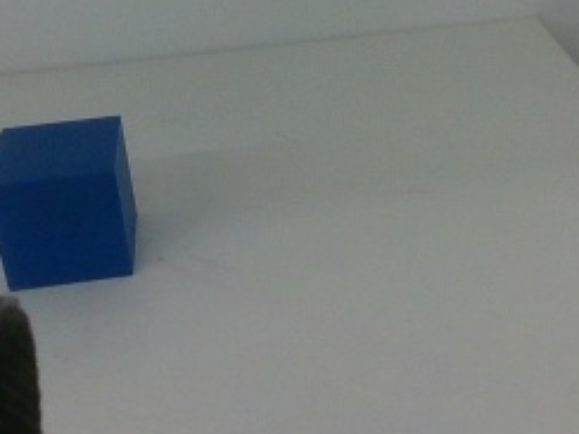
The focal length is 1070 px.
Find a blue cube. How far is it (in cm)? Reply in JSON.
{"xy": [60, 179], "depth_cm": 42.8}
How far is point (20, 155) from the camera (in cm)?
44.7
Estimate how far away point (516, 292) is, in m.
0.422
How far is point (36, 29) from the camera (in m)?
0.657
